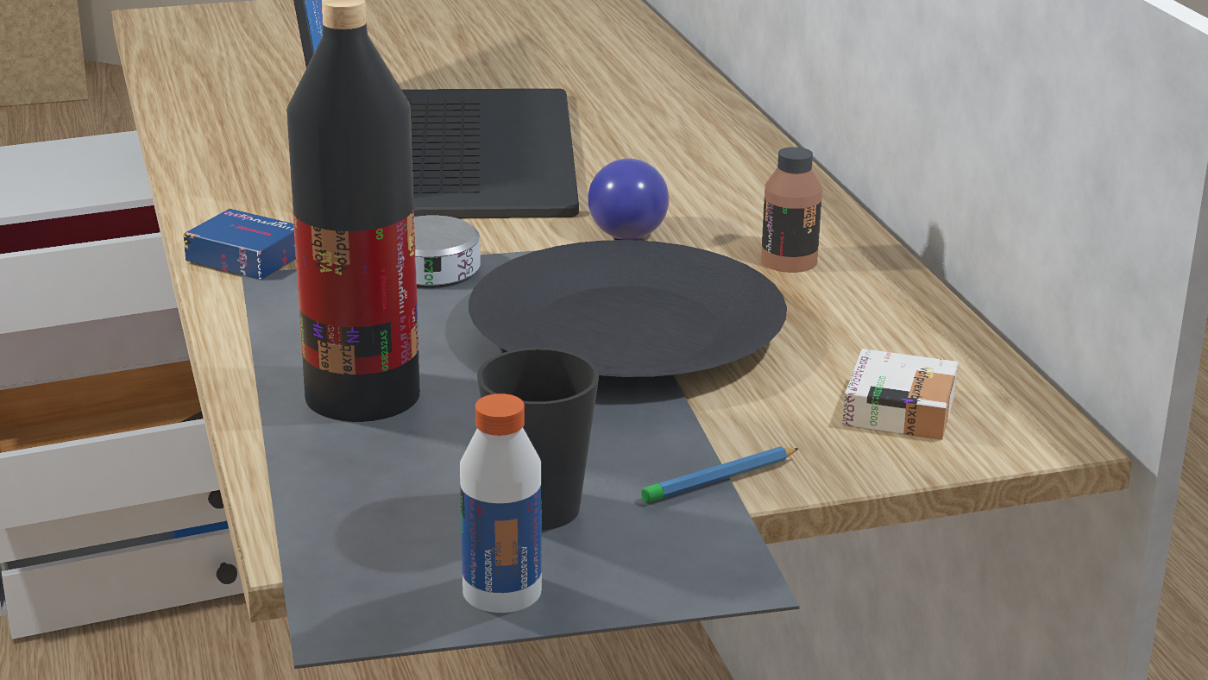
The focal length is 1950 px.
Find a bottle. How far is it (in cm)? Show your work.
Location: (500, 509)
Edge pixels: (500, 393), (500, 612)
Size in the image = 612 - 393 = 219 px
Actual size ~ 14.3 cm
Distance from the camera = focal length * actual size / size in the image = 1950 * 14.3 / 219 = 127.3 cm
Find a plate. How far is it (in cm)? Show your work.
Location: (630, 306)
Edge pixels: (468, 308), (786, 308)
Size in the image = 786 - 468 = 318 px
Actual size ~ 25.9 cm
Distance from the camera = focal length * actual size / size in the image = 1950 * 25.9 / 318 = 158.8 cm
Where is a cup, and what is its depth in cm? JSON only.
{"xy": [550, 420], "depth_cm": 128.0}
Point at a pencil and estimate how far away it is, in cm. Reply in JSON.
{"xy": [715, 474], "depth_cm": 138.4}
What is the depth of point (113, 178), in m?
2.472
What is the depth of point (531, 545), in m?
1.229
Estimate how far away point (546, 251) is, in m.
1.692
